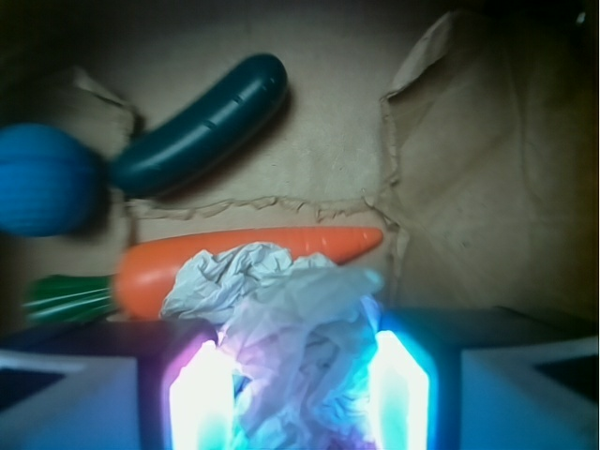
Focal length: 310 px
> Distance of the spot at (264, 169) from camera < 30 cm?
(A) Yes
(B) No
(A) Yes
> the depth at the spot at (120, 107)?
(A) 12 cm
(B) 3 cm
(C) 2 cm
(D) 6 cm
(A) 12 cm
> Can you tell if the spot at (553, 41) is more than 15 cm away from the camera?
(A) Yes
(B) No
(B) No
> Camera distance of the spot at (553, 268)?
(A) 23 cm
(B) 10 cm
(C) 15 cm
(B) 10 cm
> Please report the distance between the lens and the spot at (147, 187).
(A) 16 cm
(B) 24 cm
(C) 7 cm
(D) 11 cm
(D) 11 cm
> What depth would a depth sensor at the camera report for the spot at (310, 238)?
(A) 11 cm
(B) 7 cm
(A) 11 cm
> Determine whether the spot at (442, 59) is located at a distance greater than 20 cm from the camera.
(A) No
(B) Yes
(A) No
